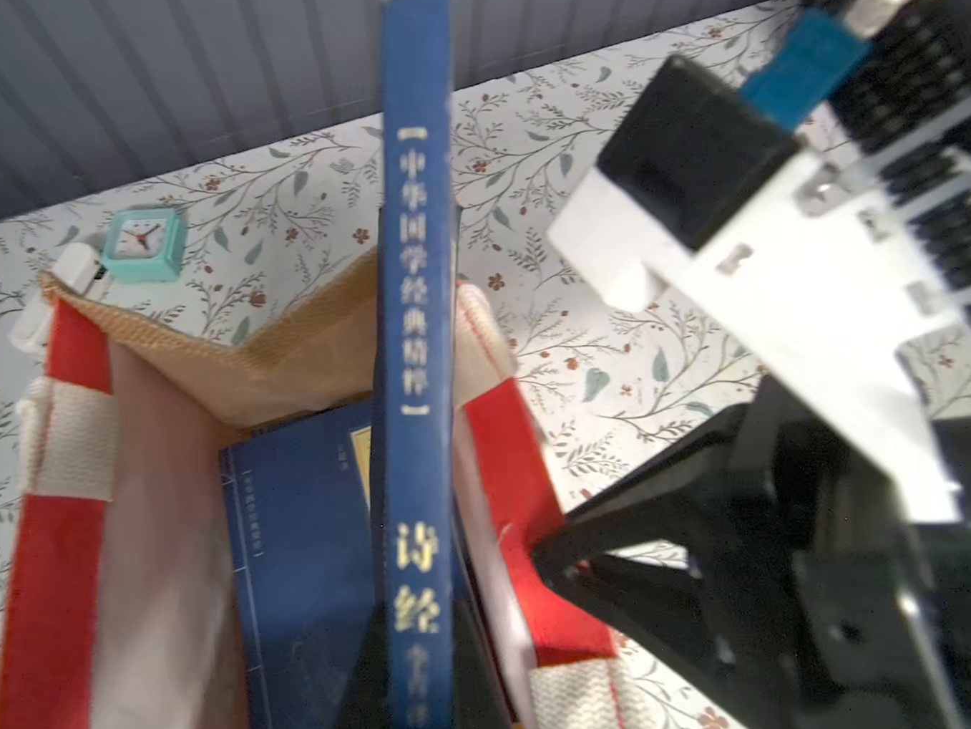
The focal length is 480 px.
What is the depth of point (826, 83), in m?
0.081
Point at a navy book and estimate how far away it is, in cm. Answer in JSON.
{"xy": [294, 475], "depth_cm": 28.5}
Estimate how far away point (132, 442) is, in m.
0.211
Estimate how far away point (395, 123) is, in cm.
6.2
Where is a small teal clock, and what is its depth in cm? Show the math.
Position in the image: (146, 240)
Edges: (105, 244), (184, 244)
Size in pixels = 184 - 105 = 79 px
Actual size ≈ 7.2 cm
Distance from the camera = focal length * actual size / size in pixels = 480 * 7.2 / 79 = 43.7 cm
